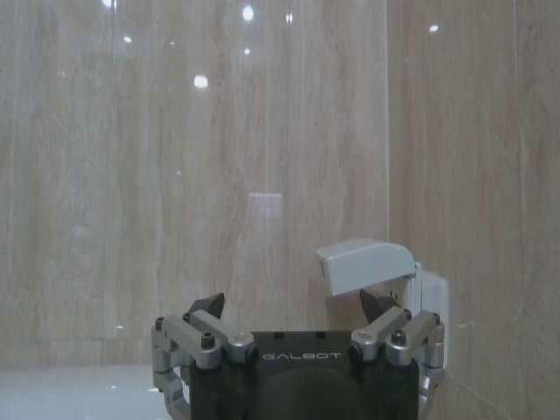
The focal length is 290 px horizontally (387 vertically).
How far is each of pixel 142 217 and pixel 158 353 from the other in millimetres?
330

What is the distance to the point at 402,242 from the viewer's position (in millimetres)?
456

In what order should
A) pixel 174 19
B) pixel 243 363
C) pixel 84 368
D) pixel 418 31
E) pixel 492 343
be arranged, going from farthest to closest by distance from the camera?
1. pixel 174 19
2. pixel 418 31
3. pixel 84 368
4. pixel 492 343
5. pixel 243 363

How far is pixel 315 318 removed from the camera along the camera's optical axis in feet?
1.47

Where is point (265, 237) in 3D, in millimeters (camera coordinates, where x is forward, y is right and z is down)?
(452, -28, 25)

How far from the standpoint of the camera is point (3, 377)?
13.65 inches

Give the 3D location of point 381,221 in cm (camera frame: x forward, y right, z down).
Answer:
(47.4, 16.5, 0.6)

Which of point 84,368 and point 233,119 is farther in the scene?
point 233,119

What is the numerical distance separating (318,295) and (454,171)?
0.23 m

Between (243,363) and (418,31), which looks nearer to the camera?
(243,363)

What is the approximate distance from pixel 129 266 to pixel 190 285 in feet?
0.30

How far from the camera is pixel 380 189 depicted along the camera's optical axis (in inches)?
18.82

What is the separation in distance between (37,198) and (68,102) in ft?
0.39

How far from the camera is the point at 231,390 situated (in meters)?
0.11

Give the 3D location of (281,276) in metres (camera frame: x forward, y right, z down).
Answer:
(0.449, -0.003, 0.071)

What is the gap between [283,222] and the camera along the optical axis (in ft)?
1.50

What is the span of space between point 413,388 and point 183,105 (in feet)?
1.45

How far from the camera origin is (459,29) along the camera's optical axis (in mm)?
332

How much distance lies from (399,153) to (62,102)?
538mm

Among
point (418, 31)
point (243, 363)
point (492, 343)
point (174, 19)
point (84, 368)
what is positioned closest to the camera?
point (243, 363)

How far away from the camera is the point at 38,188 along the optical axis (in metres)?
0.42

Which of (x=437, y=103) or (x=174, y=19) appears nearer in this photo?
(x=437, y=103)

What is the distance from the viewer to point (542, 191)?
0.777ft
